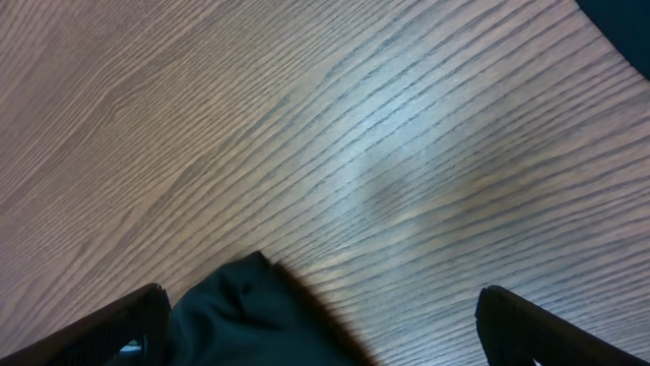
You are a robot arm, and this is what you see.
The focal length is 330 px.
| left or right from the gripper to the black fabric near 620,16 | Right. |
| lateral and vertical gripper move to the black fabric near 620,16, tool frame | 163 millimetres to the right, 79 millimetres up. |
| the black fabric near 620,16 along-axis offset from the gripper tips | 131 millimetres. |
